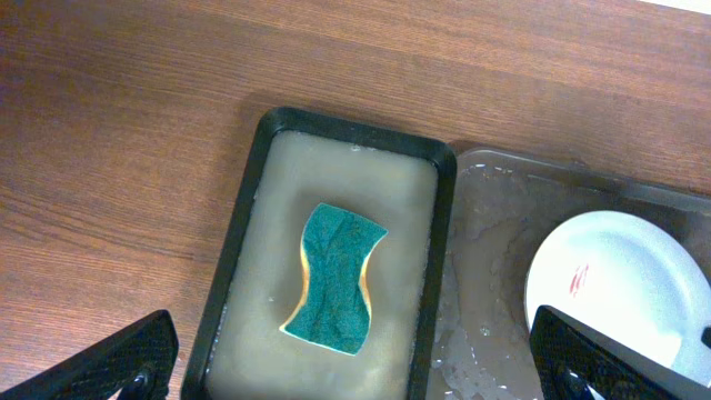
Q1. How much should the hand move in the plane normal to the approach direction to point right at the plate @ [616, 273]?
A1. Right by 26.3 cm and down by 15.3 cm

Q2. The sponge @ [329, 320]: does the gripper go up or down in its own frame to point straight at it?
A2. Down

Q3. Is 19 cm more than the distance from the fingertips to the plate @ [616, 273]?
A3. Nope

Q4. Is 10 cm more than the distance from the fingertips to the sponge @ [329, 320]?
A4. Nope

